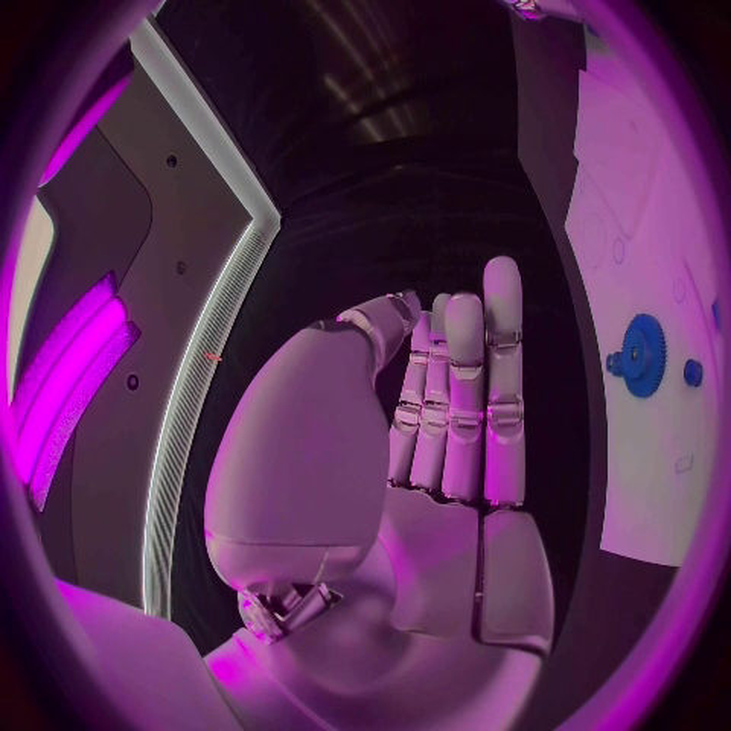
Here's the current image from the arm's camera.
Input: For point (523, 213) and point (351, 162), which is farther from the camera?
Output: point (351, 162)
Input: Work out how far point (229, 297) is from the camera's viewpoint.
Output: 1218 millimeters
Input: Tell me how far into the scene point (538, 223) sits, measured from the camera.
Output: 633 millimeters
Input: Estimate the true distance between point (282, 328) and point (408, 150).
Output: 1184 millimeters
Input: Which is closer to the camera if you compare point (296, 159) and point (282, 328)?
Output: point (282, 328)
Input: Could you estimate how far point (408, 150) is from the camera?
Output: 1023 millimeters
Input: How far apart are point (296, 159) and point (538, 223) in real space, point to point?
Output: 1640 millimeters
